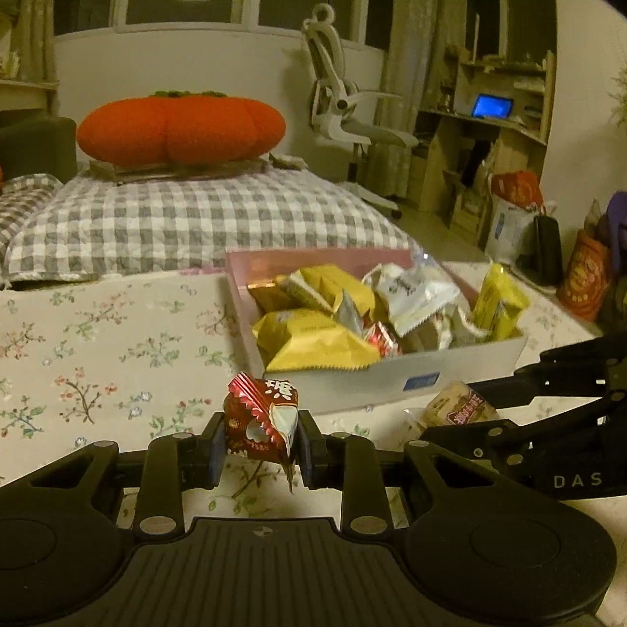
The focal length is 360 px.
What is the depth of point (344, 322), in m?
0.243
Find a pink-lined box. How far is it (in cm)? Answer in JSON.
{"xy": [326, 391], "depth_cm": 23.4}
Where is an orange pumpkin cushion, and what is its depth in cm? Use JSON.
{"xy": [189, 129], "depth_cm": 44.5}
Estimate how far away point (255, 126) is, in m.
0.493
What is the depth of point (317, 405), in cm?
24.3
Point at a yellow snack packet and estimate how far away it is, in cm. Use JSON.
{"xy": [297, 338], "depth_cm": 22.4}
